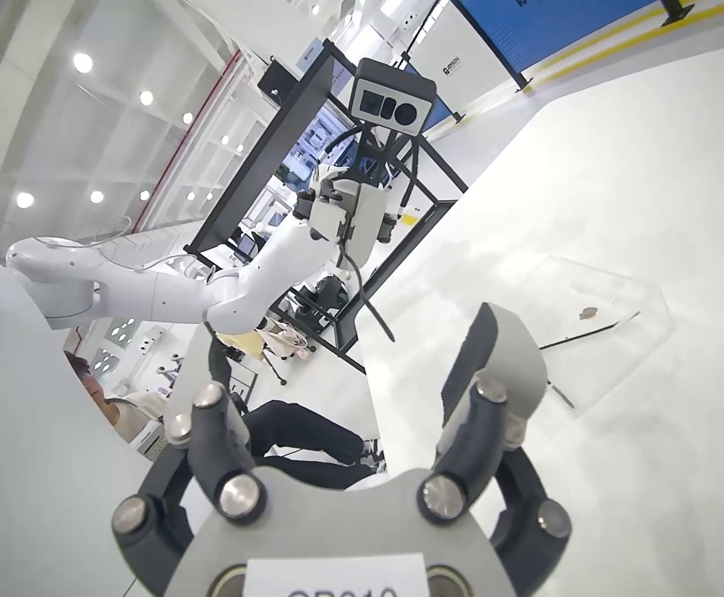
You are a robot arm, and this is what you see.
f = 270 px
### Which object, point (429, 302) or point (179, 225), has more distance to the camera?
point (179, 225)

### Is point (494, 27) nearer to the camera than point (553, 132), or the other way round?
point (553, 132)

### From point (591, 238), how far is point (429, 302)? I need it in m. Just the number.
0.21

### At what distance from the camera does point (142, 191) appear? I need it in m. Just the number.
3.57

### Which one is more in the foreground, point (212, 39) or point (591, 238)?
point (591, 238)

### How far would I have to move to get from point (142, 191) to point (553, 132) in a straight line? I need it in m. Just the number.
4.62

